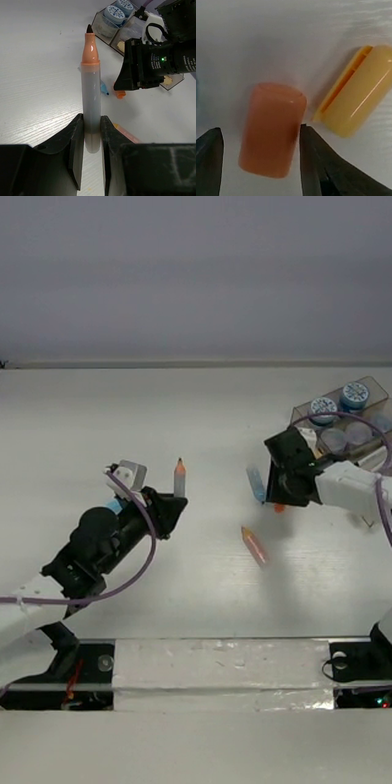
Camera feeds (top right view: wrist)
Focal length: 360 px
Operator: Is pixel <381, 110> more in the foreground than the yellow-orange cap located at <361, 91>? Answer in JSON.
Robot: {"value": false}
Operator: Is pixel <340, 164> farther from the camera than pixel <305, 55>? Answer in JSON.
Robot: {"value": false}
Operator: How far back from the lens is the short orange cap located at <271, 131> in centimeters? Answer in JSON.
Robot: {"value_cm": 15.4}
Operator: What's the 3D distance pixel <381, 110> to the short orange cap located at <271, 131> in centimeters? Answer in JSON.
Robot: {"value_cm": 5.2}
